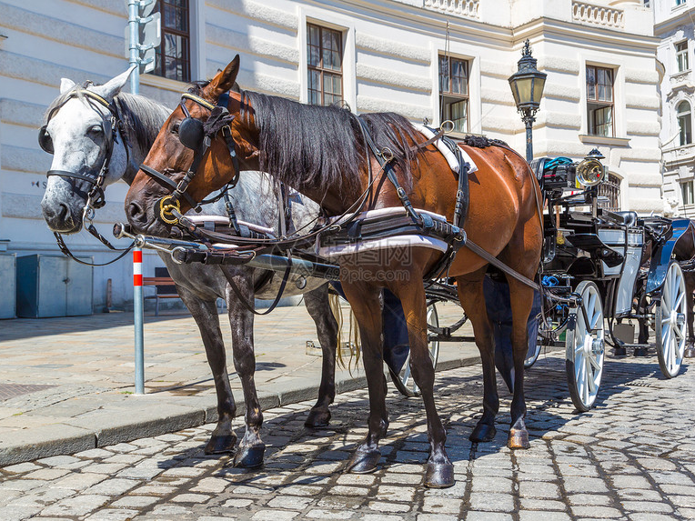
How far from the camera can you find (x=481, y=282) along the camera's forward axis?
4.68 meters

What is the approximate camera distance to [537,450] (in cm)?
422

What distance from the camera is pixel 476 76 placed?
18.4m

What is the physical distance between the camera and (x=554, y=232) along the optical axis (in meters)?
5.66

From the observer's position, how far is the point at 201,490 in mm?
3470

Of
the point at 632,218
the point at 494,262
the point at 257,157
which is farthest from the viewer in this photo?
the point at 632,218

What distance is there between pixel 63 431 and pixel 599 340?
4.21 metres

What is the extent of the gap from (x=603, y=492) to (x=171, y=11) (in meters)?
13.2

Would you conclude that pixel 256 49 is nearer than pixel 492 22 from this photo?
Yes

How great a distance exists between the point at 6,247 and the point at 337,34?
8.93 m

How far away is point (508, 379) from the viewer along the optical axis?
16.0 ft

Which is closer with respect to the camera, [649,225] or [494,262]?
[494,262]

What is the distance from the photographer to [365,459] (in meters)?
3.74

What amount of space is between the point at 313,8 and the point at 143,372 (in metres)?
12.3

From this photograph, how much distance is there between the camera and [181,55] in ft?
46.5

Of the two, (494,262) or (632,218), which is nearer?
(494,262)

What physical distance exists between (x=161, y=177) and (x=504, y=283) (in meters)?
2.72

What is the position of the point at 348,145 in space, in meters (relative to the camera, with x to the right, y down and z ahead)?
(0.01, -0.57, 3.47)

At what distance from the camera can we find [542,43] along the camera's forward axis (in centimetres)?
1845

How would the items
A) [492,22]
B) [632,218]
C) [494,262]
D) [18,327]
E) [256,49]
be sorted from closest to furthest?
[494,262]
[632,218]
[18,327]
[256,49]
[492,22]

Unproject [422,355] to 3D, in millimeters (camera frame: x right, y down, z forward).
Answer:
(387, 488, 3615)

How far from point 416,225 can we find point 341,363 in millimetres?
2273

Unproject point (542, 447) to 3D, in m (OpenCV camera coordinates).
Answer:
(1.19, 1.14, 4.28)
